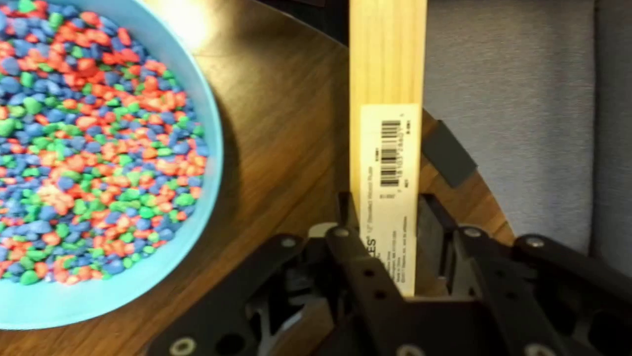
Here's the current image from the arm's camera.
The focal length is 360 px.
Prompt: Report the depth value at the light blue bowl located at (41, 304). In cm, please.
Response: 18.6cm

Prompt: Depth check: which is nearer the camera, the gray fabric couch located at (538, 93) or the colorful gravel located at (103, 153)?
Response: the colorful gravel

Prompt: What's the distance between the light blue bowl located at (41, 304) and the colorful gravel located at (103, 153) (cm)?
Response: 8.4cm

